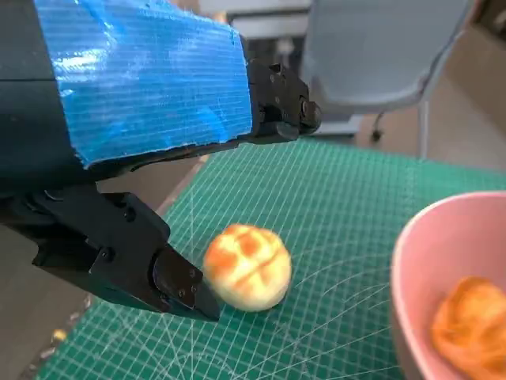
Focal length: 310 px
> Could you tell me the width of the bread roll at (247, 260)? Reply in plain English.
Probably around 7 cm.
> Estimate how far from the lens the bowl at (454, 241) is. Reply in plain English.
It's about 23 cm away.
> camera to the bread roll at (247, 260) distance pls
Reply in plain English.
25 cm from the camera.
